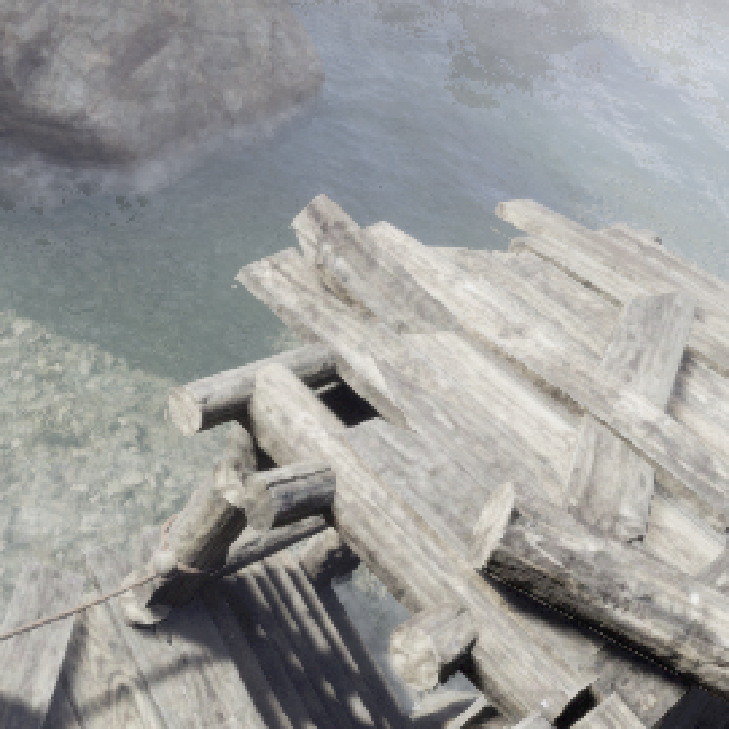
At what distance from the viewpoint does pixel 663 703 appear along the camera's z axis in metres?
4.32

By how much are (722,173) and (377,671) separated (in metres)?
19.6

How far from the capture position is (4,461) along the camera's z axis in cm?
1014

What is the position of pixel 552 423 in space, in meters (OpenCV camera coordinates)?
(1.14, 0.32, 5.64)

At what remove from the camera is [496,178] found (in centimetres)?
1950

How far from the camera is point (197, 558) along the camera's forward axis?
20.8 feet

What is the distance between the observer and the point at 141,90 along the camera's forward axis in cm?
1329

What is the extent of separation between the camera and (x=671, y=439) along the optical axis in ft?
18.4

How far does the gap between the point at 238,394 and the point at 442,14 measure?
21.5 meters

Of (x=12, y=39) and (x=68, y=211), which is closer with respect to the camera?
(x=12, y=39)

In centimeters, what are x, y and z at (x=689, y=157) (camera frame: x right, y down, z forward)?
(893, -589, 2428)

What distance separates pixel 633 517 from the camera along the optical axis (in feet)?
16.7

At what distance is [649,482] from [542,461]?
2.02 ft

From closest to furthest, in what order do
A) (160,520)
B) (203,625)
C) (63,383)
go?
(203,625)
(160,520)
(63,383)

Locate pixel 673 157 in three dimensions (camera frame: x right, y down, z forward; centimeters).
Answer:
(837, -581, 2391)

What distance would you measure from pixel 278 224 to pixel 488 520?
11.6 m

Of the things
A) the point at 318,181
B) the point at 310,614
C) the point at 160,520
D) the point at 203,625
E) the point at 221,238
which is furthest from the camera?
the point at 318,181

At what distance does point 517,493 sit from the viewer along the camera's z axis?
4307 millimetres

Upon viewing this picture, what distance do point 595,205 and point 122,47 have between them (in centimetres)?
1180

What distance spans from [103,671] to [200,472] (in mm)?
4712

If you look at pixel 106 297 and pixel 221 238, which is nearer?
pixel 106 297

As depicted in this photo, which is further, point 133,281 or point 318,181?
point 318,181

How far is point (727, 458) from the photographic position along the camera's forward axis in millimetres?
5829
